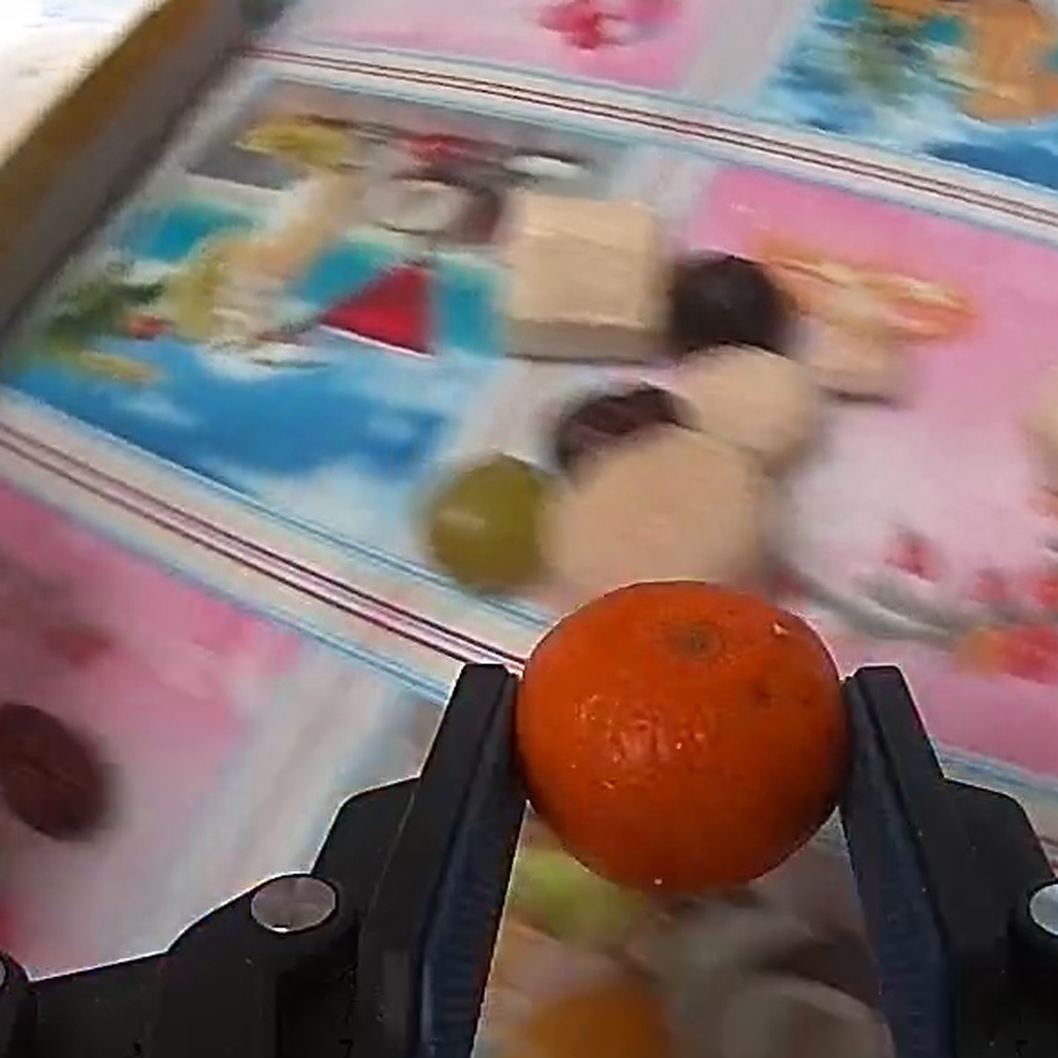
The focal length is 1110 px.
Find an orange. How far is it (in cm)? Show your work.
Location: (680, 715)
Opposite edges: (514, 738), (845, 738)
Size in the image = 845 - 514 = 331 px
Actual size: about 3.3 cm
Distance = focal length * actual size / size in the image = 1110 * 3.3 / 331 = 11.1 cm
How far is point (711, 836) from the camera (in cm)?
10.1
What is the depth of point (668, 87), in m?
0.29
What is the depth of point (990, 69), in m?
0.29
